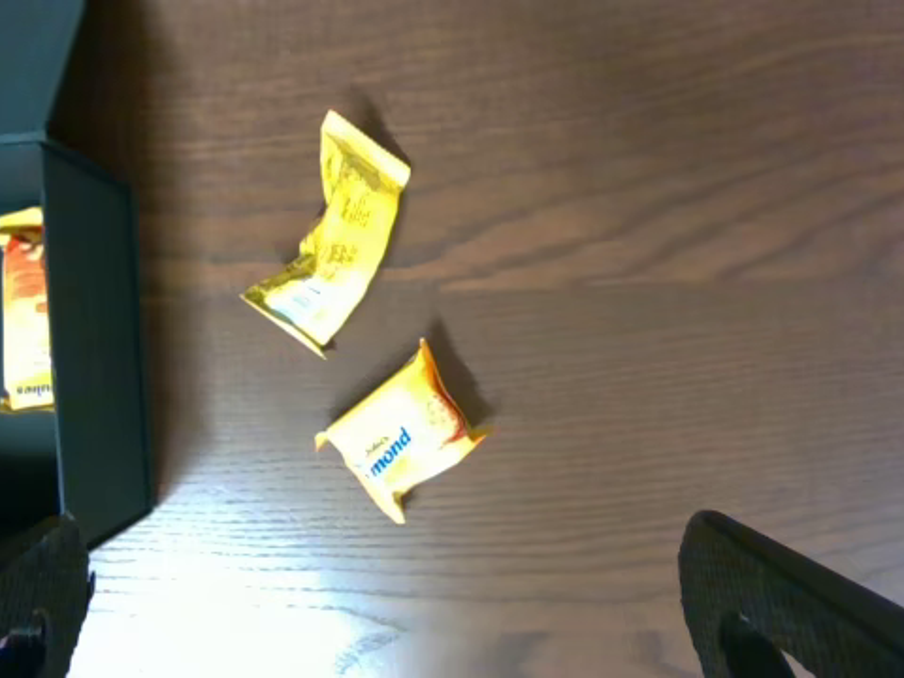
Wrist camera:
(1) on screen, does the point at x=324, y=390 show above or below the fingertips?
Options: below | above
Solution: above
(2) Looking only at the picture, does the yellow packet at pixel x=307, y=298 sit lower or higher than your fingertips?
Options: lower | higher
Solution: higher
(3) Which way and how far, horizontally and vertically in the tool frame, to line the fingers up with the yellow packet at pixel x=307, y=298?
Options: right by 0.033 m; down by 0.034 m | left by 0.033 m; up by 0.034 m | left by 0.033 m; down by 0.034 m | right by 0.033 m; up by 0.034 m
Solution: left by 0.033 m; down by 0.034 m
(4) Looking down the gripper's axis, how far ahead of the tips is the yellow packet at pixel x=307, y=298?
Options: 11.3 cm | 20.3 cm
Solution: 20.3 cm
